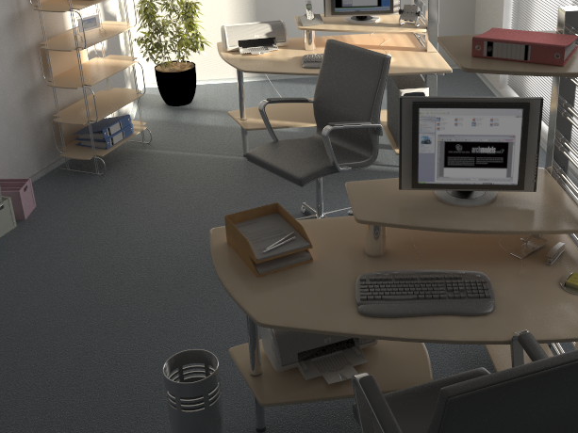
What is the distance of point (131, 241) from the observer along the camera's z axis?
16.1 feet

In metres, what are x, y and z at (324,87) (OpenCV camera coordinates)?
(0.20, -0.73, 4.70)

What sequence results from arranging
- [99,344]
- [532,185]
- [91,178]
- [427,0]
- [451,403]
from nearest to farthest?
[451,403] → [532,185] → [99,344] → [427,0] → [91,178]

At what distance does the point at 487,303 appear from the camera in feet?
9.18

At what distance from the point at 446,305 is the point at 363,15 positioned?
3255 millimetres

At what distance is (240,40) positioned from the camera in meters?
5.71

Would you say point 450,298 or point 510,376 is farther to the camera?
point 450,298

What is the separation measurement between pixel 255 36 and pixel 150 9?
1244mm

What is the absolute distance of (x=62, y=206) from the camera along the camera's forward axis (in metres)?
5.35

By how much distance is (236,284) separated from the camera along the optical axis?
3.03 m

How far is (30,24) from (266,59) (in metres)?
1.53

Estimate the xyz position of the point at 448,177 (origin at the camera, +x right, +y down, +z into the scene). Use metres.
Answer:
(0.60, -0.15, 3.12)

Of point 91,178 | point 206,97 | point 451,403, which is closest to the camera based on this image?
point 451,403

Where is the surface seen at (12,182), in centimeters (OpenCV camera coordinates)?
(-168, -21, 525)

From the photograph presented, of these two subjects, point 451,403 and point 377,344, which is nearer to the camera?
point 451,403

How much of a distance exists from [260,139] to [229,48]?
2.64ft

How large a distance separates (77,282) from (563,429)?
116 inches

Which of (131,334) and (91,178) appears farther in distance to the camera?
(91,178)

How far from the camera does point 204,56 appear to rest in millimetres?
7308

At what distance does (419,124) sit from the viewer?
304 centimetres

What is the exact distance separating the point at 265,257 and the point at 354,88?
1.76 m

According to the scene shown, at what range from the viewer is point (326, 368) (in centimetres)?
329

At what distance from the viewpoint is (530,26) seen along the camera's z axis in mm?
6048
